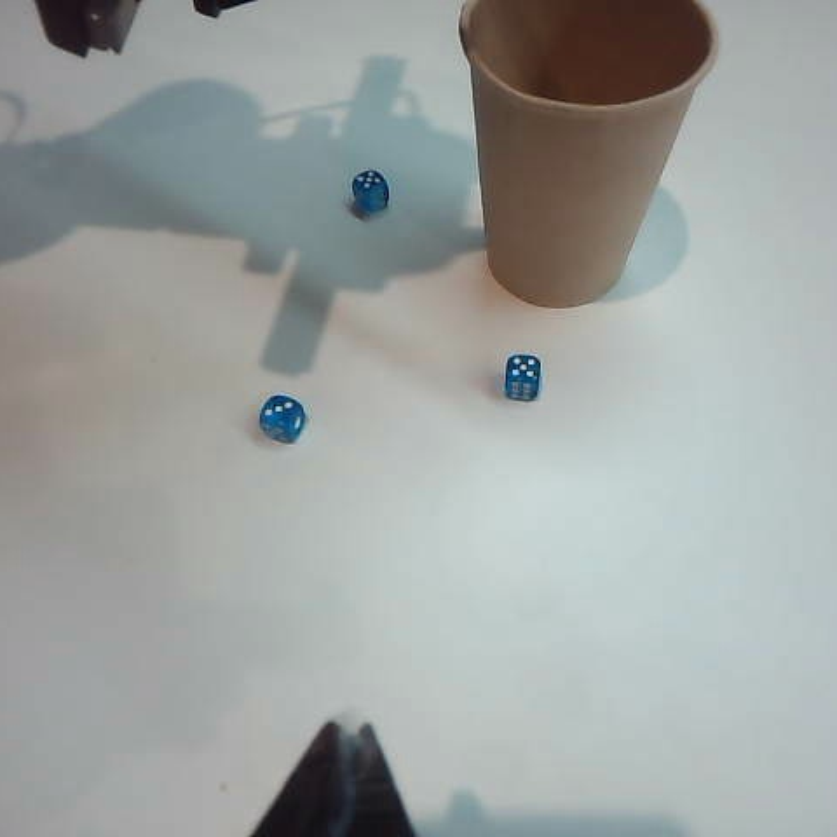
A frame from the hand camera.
The lateral and vertical move bringing the gripper in line with the tan paper cup is 5.9 centimeters to the right and 3.7 centimeters up.
The approach depth from the fingertips to the tan paper cup is about 22.8 centimeters.
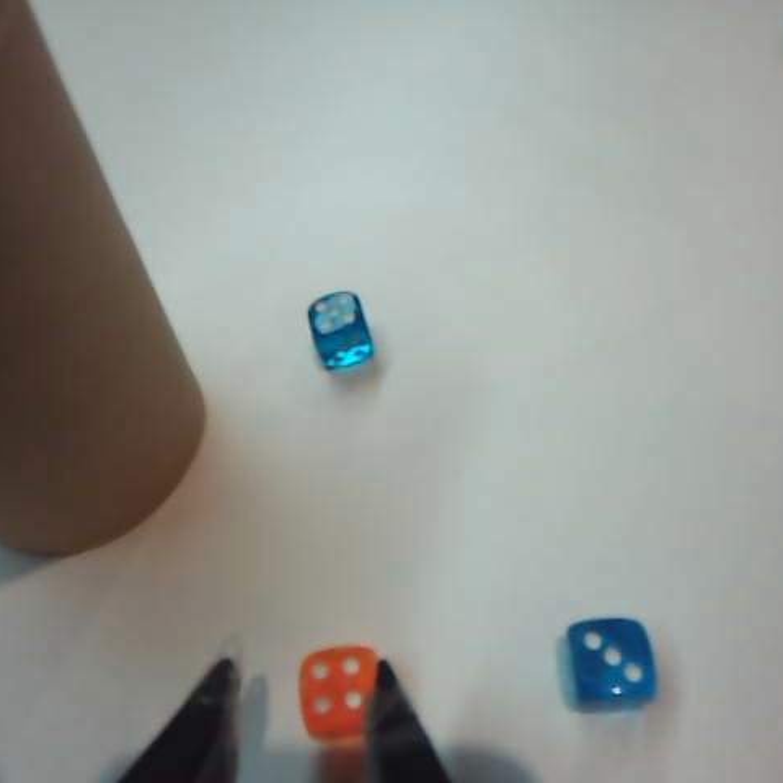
The approach depth from the fingertips to the orange die is about 1.4 centimeters.
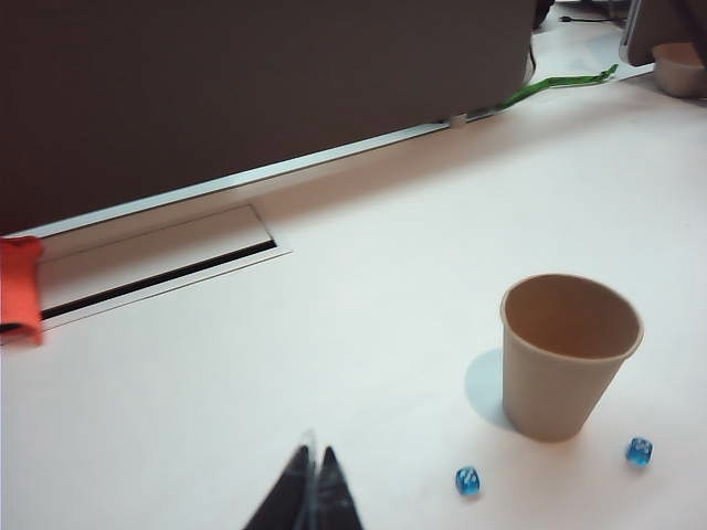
The approach depth from the fingertips to the tan paper cup @ (570, 330) is about 19.8 centimeters.
